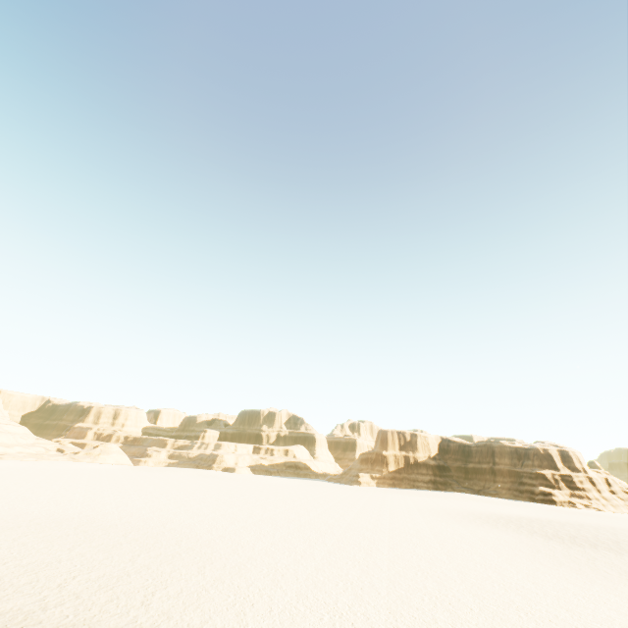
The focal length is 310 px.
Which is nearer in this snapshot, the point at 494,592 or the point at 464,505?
the point at 494,592

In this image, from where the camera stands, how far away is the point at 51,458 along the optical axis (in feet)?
239

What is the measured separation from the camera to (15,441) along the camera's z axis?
78562 mm

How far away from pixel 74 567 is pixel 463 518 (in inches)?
1635

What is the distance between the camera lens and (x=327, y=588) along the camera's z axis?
13.8m

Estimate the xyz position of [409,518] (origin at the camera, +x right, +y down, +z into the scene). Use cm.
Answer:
(1085, 2321, 3562)

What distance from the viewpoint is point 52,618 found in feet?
31.6

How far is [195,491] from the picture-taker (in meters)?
44.2

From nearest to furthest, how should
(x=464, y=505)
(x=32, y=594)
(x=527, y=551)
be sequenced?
(x=32, y=594)
(x=527, y=551)
(x=464, y=505)

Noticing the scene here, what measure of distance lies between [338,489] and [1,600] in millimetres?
66299

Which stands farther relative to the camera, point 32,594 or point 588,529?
point 588,529

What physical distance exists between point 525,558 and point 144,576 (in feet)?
79.6

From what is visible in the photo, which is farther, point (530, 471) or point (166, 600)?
point (530, 471)

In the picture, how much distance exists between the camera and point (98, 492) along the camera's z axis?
117 feet

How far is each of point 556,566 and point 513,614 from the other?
11867mm

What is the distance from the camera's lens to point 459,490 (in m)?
79.4

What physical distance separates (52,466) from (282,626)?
75174 millimetres

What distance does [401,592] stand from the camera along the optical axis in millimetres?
14055

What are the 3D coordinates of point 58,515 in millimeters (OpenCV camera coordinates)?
(-18660, 14720, 22922)

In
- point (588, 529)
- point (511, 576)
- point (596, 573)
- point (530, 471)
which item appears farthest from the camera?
point (530, 471)

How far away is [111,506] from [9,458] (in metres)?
59.1

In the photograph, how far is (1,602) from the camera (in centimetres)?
1030

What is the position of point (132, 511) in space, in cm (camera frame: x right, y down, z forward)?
(-1530, 1671, 2653)
